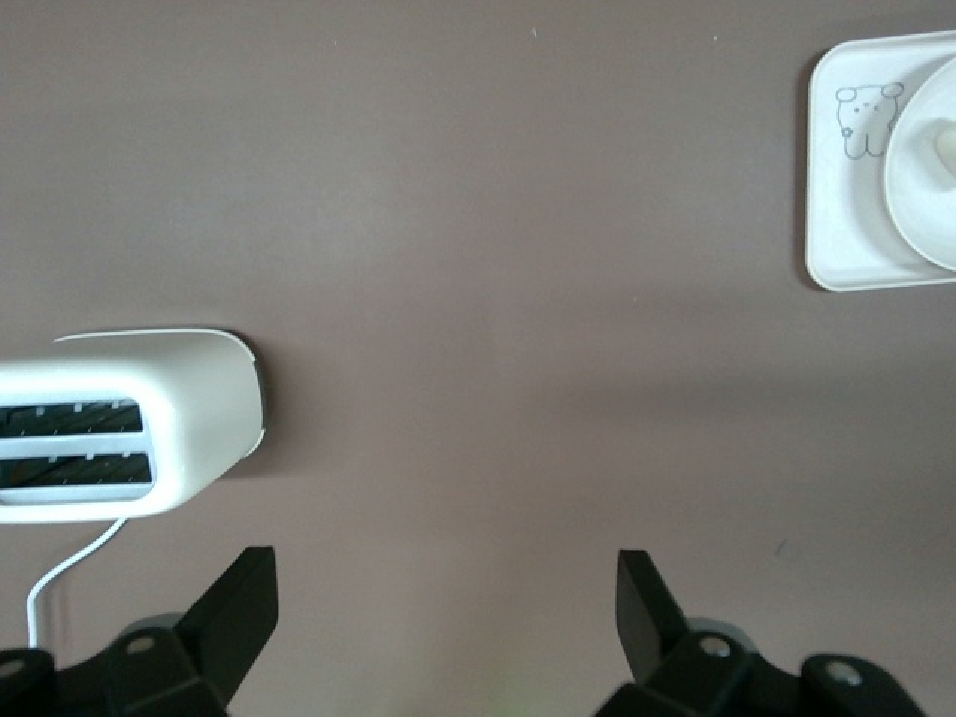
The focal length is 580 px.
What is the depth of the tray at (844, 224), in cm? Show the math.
Physical span ≈ 22.3 cm
Opposite edges: (880, 39), (880, 287)
Apparent span = 287 − 39 = 248 px
Depth = focal length × physical span ÷ apparent span = 580 × 22.3 ÷ 248 = 52.2 cm
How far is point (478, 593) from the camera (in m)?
0.631
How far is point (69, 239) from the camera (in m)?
0.563
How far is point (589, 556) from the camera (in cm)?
62.0
